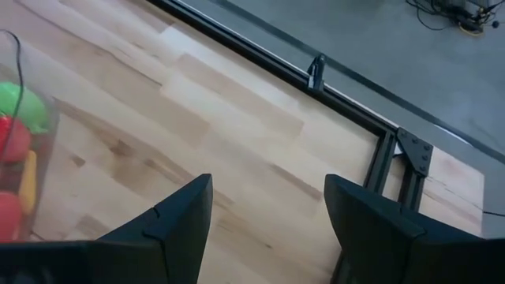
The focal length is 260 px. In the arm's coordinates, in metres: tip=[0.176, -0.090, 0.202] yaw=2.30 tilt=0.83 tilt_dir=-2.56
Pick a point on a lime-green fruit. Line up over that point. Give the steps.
Lime-green fruit: at (32, 113)
Where the gripper would land: (231, 237)
Offset right in the picture: about -0.244 m
Offset up in the picture: about 0.129 m
Picture right, in the arm's axes = (cos(yaw), sin(yaw)) = (cos(2.30), sin(2.30)) = (-0.666, 0.746)
Picture up, in the arm's axes = (-sin(yaw), cos(yaw)) = (-0.746, -0.666)
Move = offset right * picture right + offset up * picture up = -0.244 * (-0.666, 0.746) + 0.129 * (-0.746, -0.666) = (0.066, -0.268) m
Goal = tip + move = (0.176, -0.090) + (0.066, -0.268) = (0.242, -0.358) m
Distance to move = sqrt(0.066^2 + (-0.268)^2) = 0.276 m
Lined up before moving (within 0.02 m)? 0.276 >= 0.02, so no
